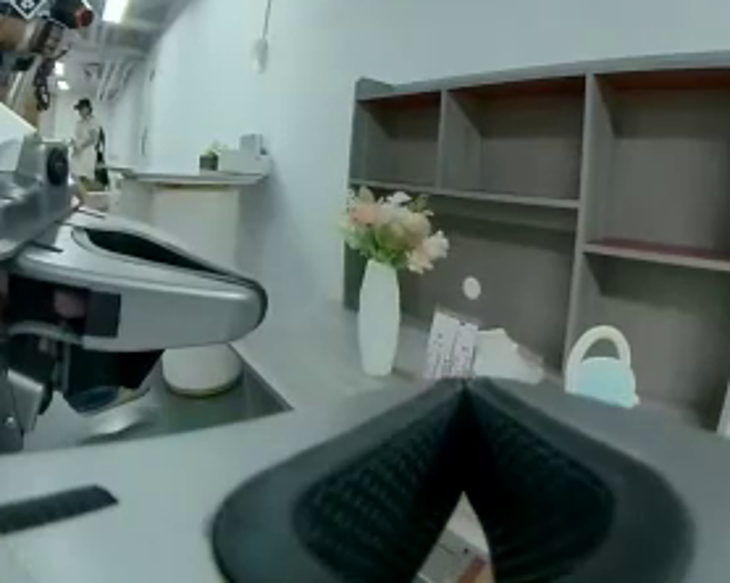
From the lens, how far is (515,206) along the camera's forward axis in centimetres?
74.0

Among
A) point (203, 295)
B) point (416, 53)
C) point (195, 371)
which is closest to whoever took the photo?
point (203, 295)

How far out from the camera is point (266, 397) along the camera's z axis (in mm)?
935

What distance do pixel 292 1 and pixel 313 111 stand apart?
0.597 metres

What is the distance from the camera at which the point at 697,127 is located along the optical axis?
1.438ft

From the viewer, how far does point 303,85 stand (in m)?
1.380

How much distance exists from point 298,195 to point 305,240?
0.571 feet

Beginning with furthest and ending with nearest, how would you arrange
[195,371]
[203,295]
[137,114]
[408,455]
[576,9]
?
[137,114], [195,371], [576,9], [203,295], [408,455]

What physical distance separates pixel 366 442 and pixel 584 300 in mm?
612

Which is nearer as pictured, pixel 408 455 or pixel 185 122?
pixel 408 455

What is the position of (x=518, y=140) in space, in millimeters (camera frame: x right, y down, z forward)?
(305, -299, 710)

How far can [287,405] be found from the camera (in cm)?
65.9

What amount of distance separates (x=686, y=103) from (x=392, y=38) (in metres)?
0.814

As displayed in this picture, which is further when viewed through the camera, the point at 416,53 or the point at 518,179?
the point at 416,53

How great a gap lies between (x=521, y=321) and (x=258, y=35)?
1.809 meters

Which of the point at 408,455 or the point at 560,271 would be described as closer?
the point at 408,455

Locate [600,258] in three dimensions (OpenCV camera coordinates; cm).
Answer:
(39.5, -4.1, 59.5)

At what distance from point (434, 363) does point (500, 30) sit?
703mm

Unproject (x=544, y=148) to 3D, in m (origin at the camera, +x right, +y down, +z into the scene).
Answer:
(0.342, -0.269, 0.667)

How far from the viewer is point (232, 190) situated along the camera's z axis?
1355 millimetres

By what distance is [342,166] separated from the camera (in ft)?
4.023

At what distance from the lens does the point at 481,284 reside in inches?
33.72

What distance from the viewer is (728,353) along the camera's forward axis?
0.479m
